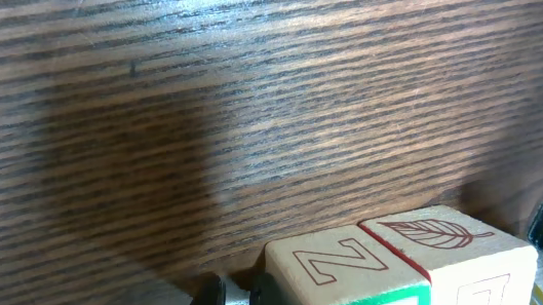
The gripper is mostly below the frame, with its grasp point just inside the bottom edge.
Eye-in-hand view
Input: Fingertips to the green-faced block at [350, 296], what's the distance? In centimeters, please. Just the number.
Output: 3.6
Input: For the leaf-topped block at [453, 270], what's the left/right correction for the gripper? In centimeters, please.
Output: 5.1 right
